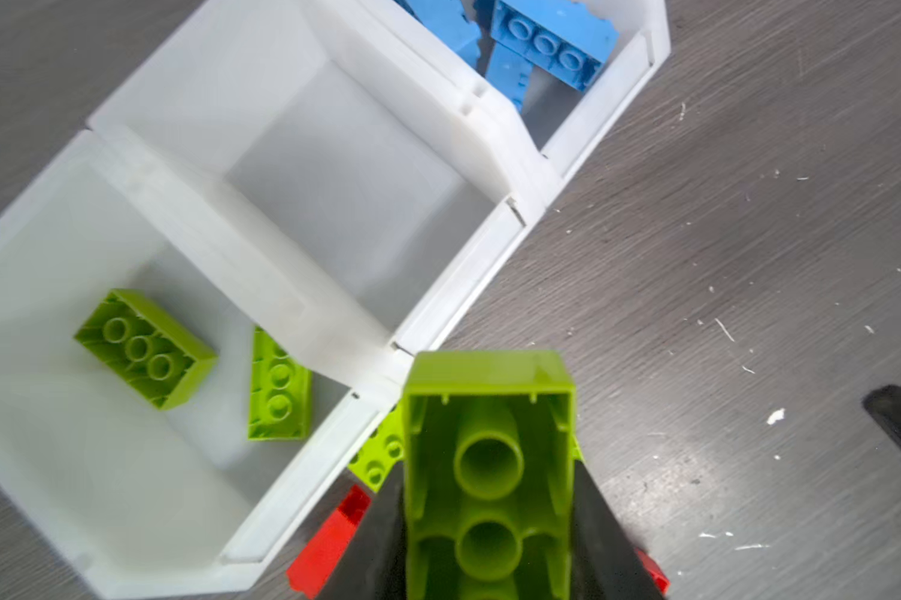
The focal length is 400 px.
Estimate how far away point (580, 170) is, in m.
0.265
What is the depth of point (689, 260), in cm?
25.9
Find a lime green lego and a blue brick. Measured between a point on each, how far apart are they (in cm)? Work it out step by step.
Lime green lego: pixel (129, 334), depth ~ 22.2 cm
Blue brick: pixel (540, 25), depth ~ 20.5 cm
Difference across the image ~ 27.1 cm
Depth difference = 22.2 - 20.5 = 1.7 cm
Distance = sqrt(difference across the image**2 + depth difference**2) = sqrt(27.1**2 + 1.7**2) = 27.2 cm
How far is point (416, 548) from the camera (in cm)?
7.4
